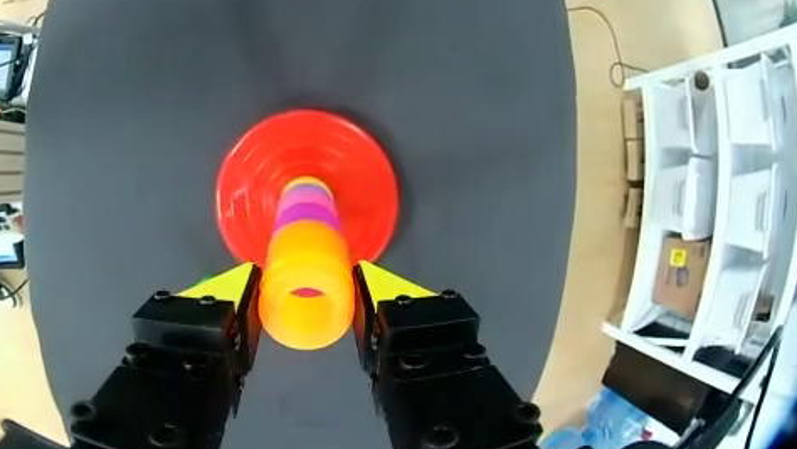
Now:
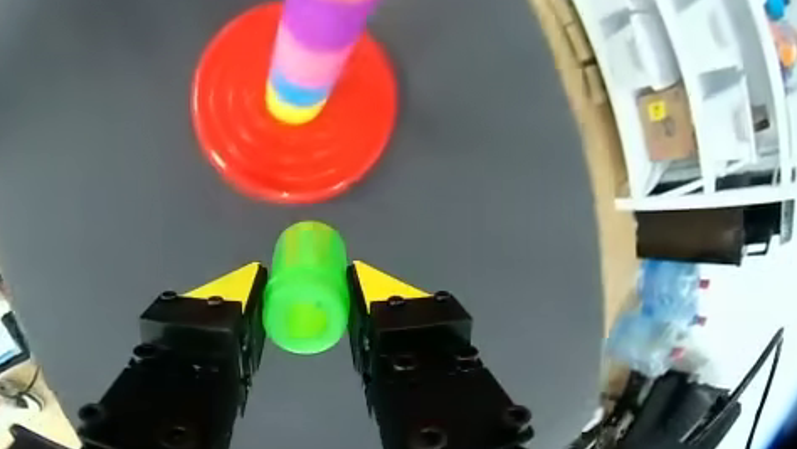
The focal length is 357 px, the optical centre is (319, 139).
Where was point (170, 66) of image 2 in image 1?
[211, 128]
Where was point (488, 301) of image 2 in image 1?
hidden
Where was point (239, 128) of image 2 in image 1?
[249, 215]
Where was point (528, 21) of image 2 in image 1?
[564, 184]
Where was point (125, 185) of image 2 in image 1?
[144, 214]
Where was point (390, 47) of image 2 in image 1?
[415, 180]
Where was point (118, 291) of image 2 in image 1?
[115, 287]
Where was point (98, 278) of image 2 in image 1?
[102, 271]
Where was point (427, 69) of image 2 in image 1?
[440, 211]
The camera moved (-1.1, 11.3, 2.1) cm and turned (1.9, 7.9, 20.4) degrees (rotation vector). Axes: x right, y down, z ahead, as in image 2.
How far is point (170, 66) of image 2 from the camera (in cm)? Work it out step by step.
Match in image 1: (211, 128)
Lens distortion: too large to triangulate
Depth by eye ≈ 29.9 cm
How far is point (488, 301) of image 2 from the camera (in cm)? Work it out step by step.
Match in image 1: hidden, so can't triangulate
Depth by eye ≈ 31.1 cm
